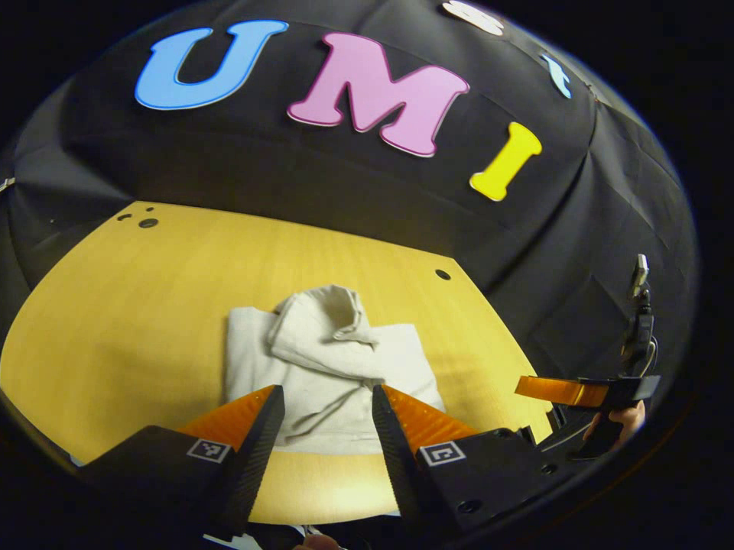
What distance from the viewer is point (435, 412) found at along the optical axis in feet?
0.333

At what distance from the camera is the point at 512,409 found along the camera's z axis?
0.344 metres

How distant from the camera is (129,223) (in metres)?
0.381

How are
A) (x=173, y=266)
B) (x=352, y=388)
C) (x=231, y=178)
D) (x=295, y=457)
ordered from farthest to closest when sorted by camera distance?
(x=231, y=178), (x=173, y=266), (x=352, y=388), (x=295, y=457)

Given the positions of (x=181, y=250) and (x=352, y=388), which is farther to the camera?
(x=181, y=250)

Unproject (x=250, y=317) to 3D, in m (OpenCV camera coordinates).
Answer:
(-0.153, 0.064, 0.293)

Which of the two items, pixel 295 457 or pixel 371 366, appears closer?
pixel 295 457

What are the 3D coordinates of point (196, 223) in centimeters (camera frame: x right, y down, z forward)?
(-42.2, -15.3, 49.2)

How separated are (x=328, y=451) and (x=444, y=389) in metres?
0.220

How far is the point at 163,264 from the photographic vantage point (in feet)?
1.131

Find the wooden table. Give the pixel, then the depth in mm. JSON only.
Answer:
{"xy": [134, 321], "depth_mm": 227}

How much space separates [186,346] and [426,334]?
1.348 feet

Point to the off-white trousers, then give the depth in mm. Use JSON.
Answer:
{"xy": [332, 359], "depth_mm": 273}

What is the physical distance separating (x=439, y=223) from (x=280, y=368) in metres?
0.596

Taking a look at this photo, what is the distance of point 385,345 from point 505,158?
0.573 m

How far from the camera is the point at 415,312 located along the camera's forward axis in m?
0.505

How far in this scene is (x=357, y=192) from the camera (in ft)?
1.803

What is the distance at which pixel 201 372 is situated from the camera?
22.7 centimetres

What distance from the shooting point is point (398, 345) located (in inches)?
14.50
